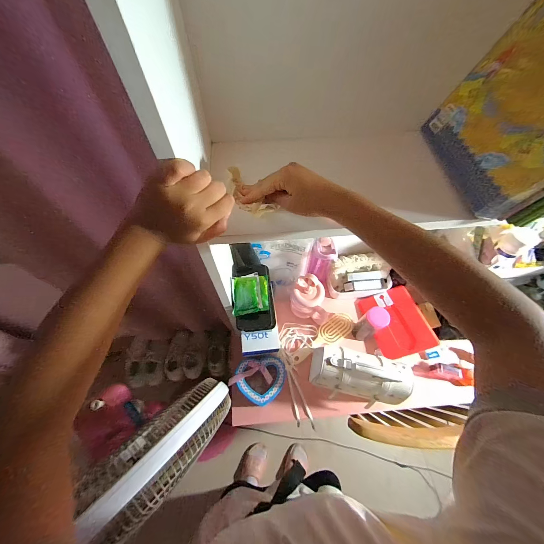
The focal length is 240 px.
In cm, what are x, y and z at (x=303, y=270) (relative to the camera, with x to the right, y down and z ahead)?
(9.2, -0.4, 71.7)

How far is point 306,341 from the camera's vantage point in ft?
2.42

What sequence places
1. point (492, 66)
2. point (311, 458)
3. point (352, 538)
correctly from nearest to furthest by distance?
point (352, 538)
point (492, 66)
point (311, 458)

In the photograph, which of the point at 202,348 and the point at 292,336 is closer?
the point at 292,336

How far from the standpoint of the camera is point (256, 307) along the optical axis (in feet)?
1.71

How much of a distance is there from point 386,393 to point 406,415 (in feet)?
0.95

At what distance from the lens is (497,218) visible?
345 millimetres

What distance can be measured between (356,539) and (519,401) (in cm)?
17.4

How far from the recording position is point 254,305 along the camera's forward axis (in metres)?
0.52

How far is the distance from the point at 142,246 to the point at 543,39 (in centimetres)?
54.0

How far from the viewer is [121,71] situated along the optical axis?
0.536 ft

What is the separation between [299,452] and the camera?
120.8 cm

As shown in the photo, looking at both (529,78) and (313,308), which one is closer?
(529,78)

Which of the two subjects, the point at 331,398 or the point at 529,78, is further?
the point at 331,398

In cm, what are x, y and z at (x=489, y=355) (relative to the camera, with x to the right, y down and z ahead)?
(18.9, 7.3, 21.5)

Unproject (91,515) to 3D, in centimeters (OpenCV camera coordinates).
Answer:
(-21.8, 29.5, 29.2)

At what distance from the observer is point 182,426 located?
0.39 meters

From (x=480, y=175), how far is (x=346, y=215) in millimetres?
210

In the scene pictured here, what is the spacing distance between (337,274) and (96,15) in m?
0.71

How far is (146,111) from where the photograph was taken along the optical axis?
187 millimetres

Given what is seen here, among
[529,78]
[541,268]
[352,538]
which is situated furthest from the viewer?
[541,268]

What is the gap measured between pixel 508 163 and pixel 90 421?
35.28 inches

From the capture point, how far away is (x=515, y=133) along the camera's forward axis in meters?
0.31
